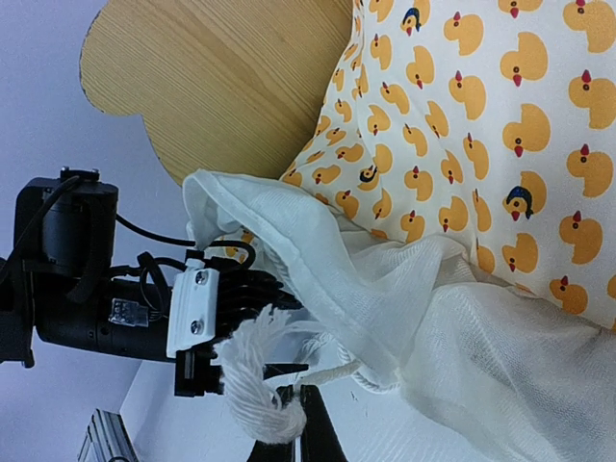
Question: Which is closest to the camera between pixel column 311, row 60 and pixel column 56, row 421?
Answer: pixel column 311, row 60

Question: hey which is further back, pixel column 27, row 173 or pixel column 106, row 45
Answer: pixel column 27, row 173

Question: Let me check the distance from pixel column 56, row 421 to pixel column 311, row 60. Measure in cm. Leave out the unit.
Answer: 61.1

Question: Checking: how far is pixel column 121, row 395 from my camera right now in cm? Leave out the unit.
Answer: 43.3

Question: Pixel column 411, row 437 — depth in cm? Leave out the unit.
Answer: 18.1

Question: depth from camera for pixel column 174, row 126
Measure in cm. Leave out the unit.
Answer: 19.3

